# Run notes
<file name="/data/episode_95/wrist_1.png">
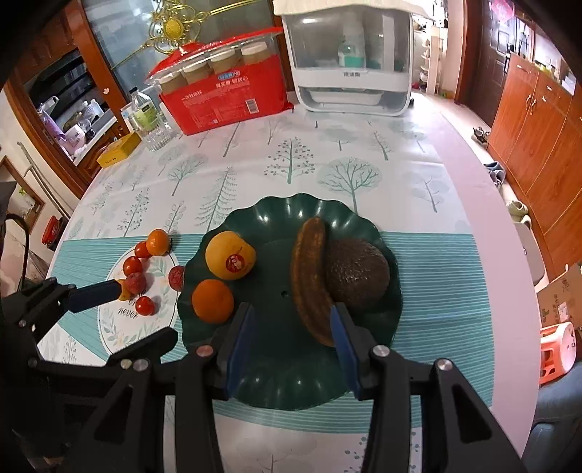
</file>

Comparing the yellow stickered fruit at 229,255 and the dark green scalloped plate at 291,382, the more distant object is the yellow stickered fruit.
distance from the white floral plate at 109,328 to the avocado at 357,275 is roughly 375 mm
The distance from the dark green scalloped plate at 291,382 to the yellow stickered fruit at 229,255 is 139 mm.
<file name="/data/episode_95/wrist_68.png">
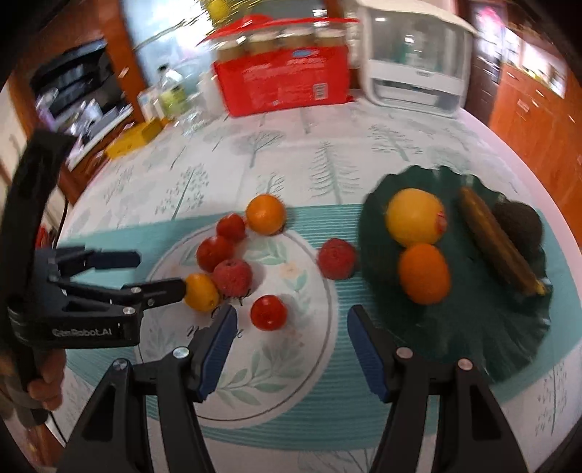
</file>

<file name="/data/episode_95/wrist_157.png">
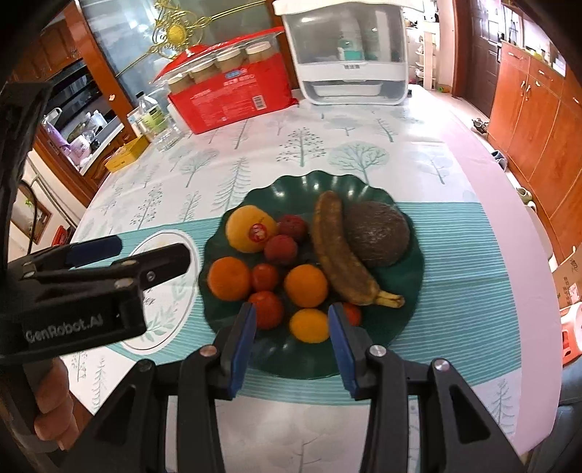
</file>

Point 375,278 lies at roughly 203 mm from the camera.
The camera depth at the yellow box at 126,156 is 563 mm.
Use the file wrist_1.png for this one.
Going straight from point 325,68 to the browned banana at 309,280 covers 406 mm.
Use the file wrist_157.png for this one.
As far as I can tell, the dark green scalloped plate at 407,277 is 191 mm from the camera.
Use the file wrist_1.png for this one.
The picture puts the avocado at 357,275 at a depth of 183 mm.
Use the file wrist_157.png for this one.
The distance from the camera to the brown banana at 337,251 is 201 mm.
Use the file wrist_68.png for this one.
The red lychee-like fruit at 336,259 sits 170 mm from the camera.
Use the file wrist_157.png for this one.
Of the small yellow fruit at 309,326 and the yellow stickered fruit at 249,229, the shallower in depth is the small yellow fruit.
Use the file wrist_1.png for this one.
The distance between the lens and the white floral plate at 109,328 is 255 mm.
